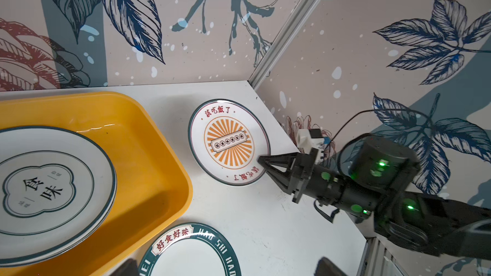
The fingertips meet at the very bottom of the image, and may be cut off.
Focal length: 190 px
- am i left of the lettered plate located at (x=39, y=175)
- No.
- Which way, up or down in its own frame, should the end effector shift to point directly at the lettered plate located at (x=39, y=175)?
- Move down.
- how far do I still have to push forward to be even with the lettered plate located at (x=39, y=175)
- 163 mm or so.
